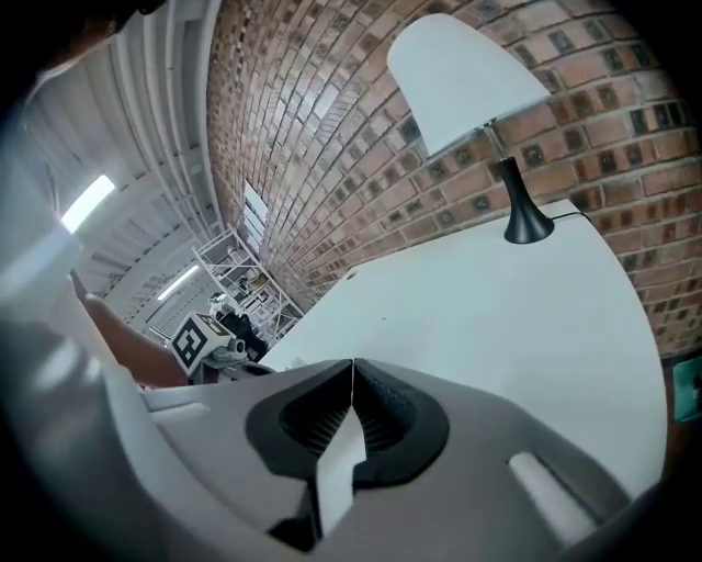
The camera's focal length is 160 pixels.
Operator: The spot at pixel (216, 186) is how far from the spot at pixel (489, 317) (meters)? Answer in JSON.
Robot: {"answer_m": 2.47}
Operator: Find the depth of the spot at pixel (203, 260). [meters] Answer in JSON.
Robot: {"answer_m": 1.72}
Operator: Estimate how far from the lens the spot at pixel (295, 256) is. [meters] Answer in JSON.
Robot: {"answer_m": 1.22}
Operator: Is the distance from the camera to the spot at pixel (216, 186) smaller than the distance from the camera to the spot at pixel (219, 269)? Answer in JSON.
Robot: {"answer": true}
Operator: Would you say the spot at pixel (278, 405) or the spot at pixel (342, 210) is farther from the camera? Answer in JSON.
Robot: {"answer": "spot at pixel (342, 210)"}
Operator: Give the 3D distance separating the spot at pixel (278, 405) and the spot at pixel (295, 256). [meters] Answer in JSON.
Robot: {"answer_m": 1.26}
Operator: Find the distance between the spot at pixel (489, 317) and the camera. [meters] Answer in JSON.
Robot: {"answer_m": 0.17}
